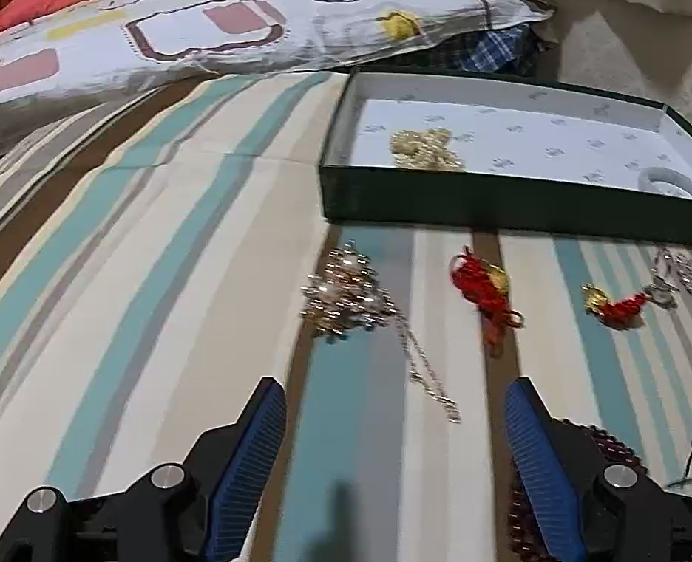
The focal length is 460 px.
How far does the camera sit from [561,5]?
0.863 meters

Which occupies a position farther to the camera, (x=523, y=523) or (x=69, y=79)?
(x=69, y=79)

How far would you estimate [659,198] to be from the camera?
0.739 ft

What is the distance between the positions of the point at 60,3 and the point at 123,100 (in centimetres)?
164.0

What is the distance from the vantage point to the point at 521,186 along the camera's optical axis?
9.26 inches

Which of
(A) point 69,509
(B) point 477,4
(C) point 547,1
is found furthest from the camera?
(C) point 547,1

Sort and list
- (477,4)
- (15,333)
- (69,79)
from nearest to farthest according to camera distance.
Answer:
(15,333), (69,79), (477,4)

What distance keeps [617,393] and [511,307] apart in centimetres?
6.8

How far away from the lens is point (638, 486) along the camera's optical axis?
6.4 centimetres

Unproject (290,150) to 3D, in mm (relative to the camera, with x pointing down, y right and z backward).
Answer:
(-99, -43, -337)

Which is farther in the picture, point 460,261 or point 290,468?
point 460,261

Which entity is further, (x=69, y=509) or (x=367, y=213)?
(x=367, y=213)

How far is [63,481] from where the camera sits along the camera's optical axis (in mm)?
147

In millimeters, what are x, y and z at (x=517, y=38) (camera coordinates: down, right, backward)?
(-512, 348, -811)

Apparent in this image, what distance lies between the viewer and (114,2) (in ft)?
3.221

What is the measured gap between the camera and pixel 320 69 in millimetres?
678

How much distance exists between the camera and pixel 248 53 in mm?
609

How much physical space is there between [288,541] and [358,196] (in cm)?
18.2

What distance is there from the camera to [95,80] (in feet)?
1.624

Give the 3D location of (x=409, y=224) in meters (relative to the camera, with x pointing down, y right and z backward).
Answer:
(-0.033, 0.037, -0.264)

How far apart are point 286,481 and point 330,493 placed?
0.055ft

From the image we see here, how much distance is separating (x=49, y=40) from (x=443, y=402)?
87.5 centimetres

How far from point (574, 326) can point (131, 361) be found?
0.697 ft
